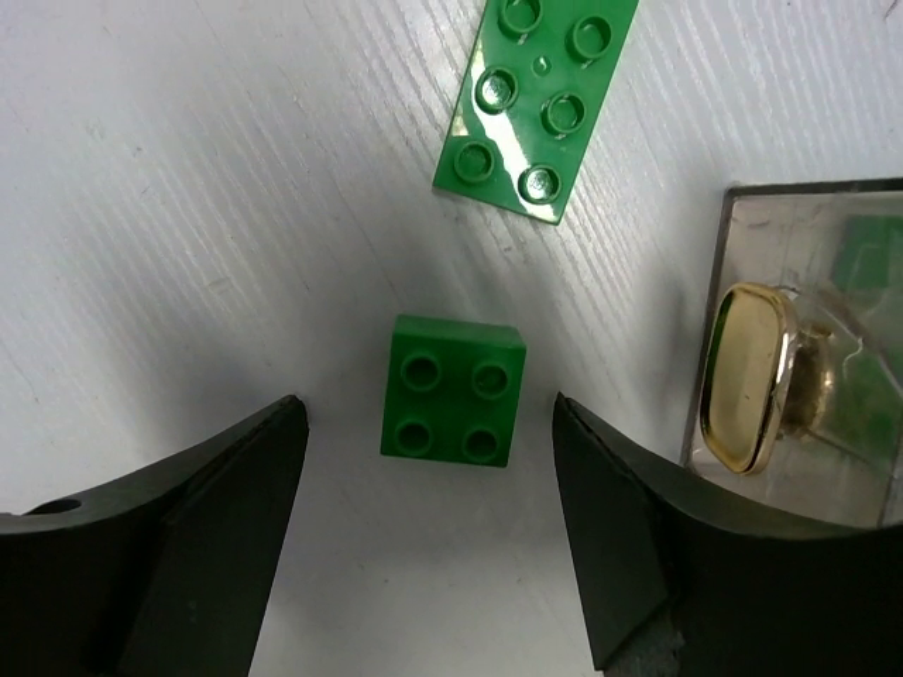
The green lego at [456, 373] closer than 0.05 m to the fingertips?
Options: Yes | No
Yes
